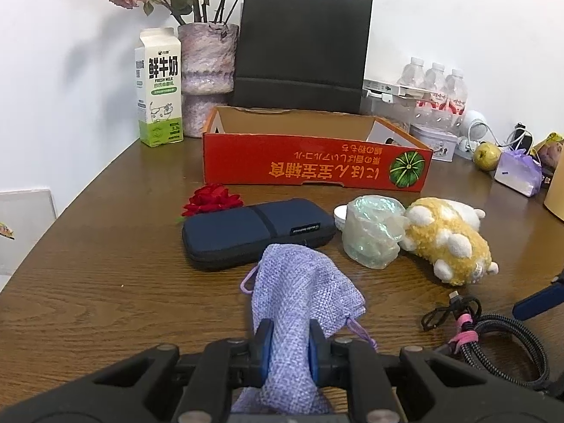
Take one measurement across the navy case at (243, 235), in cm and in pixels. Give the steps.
Actual size ≈ 13.6 cm
Edge pixels: (185, 245), (333, 221)
Size in the image = √((333 - 185)² + (245 - 221)²) = 150 px
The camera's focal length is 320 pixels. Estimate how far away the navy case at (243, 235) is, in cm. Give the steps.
Depth = focal length × actual size / size in the image = 320 × 13.6 / 150 = 29.0 cm
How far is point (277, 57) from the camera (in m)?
0.543
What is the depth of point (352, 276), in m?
0.276
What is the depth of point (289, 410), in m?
0.103
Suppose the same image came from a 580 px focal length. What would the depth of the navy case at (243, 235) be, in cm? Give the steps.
Depth = focal length × actual size / size in the image = 580 × 13.6 / 150 = 52.6 cm
